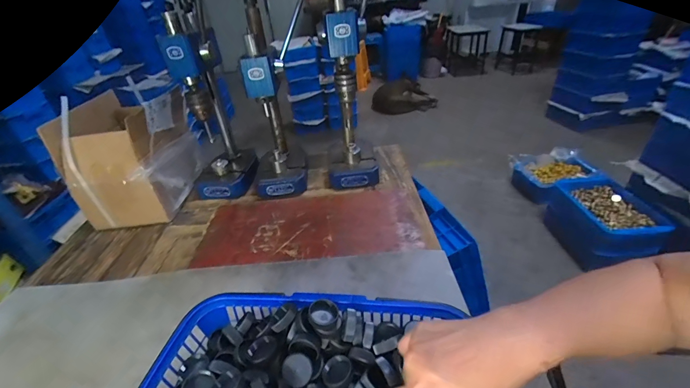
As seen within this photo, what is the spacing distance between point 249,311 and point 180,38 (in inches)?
20.94

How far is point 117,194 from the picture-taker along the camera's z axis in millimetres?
674

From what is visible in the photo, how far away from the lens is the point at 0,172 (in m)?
1.243

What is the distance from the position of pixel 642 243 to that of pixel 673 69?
1421 mm

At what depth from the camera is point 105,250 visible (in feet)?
2.187

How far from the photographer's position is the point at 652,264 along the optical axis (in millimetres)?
305

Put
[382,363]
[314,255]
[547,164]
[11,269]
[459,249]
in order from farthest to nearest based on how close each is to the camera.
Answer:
1. [547,164]
2. [11,269]
3. [459,249]
4. [314,255]
5. [382,363]

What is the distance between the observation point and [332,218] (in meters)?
0.671

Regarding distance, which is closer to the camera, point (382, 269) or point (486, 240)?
point (382, 269)

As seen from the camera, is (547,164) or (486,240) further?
(547,164)

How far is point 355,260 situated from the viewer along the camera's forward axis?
0.556 meters

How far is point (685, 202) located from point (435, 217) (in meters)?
0.855

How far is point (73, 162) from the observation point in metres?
0.634

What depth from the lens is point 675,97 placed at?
979 millimetres

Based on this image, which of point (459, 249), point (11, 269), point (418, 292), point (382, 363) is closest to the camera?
point (382, 363)

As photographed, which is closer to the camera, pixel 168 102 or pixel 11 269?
pixel 168 102

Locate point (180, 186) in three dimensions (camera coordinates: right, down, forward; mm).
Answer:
(-389, -18, 760)

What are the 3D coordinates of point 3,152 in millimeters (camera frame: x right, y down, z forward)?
(-1336, -164, 1260)

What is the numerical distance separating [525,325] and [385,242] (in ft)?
1.189

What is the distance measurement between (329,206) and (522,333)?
1.611ft

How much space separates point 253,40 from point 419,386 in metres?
0.639

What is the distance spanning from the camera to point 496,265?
126.7 cm

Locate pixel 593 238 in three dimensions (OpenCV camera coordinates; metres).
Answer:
(0.927, 0.165, 1.204)
